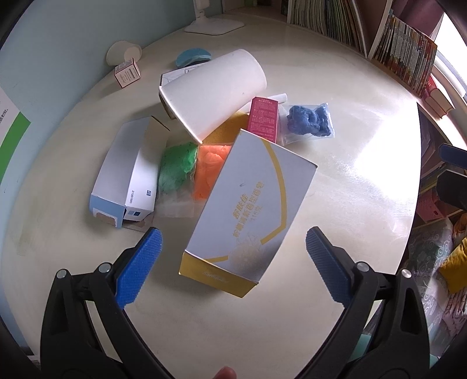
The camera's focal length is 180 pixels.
The white-and-gold box at 248,215 less wide than 86 mm?
(a) Yes
(b) No
=> a
